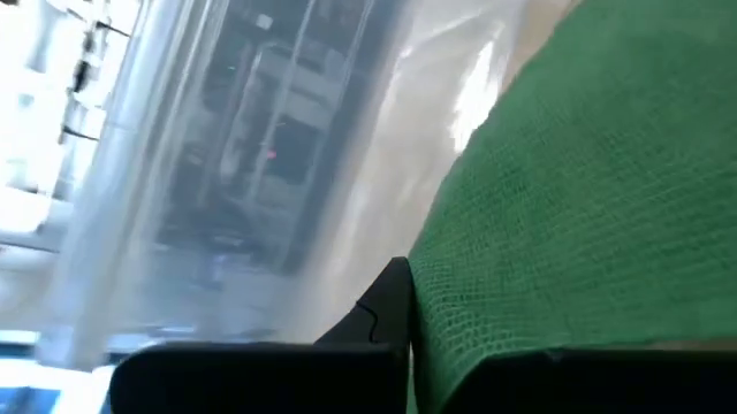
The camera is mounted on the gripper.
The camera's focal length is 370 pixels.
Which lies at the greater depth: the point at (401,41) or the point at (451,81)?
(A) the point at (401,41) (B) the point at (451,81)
A
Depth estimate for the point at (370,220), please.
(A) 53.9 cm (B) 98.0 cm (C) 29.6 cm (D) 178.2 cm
C
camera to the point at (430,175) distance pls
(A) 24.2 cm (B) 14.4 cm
A
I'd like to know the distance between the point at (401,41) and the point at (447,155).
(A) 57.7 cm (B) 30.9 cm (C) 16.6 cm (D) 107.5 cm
C
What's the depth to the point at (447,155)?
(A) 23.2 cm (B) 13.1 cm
A
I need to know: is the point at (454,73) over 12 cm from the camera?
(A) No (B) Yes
B
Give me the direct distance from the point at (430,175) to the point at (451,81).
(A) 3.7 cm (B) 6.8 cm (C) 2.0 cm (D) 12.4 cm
B
